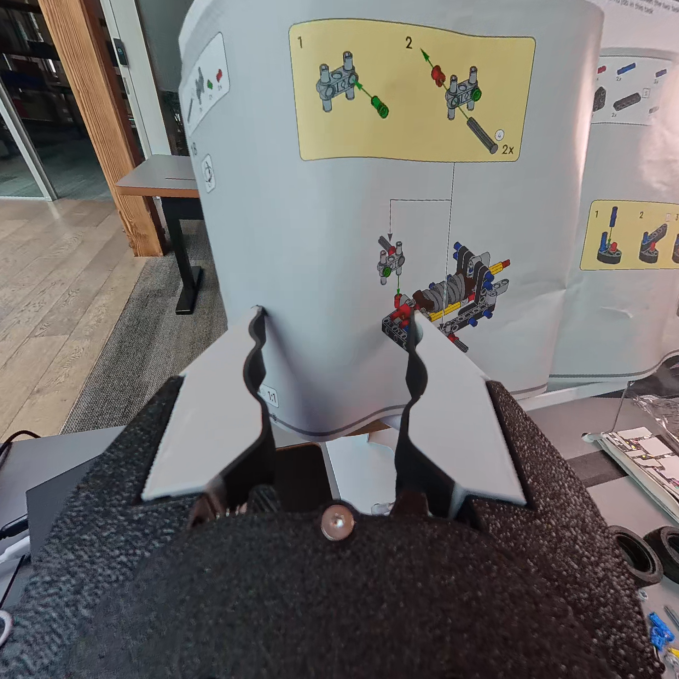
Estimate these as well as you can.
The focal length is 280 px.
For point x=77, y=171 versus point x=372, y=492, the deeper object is point x=77, y=171.
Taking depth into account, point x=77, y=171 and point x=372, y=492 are 192.5in apart.
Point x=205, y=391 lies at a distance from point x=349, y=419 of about 3.2in.
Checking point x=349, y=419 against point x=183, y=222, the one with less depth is point x=349, y=419.
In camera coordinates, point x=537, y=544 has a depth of 2.1in.
